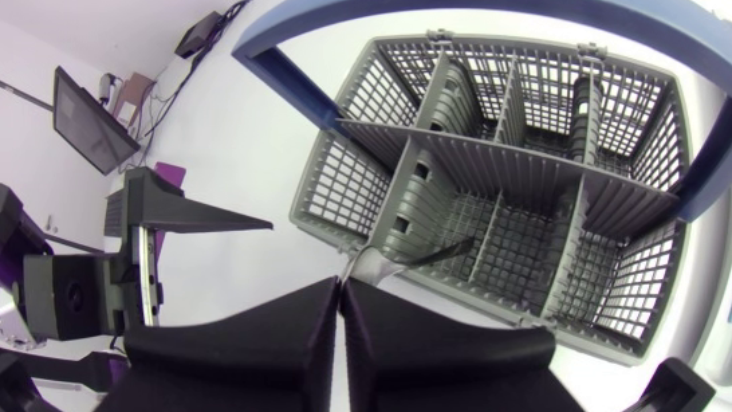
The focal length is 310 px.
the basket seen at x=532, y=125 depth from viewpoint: 22.4 centimetres
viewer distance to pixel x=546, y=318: 12.4 centimetres
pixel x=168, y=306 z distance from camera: 47.2 centimetres
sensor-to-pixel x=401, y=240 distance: 18.9 centimetres
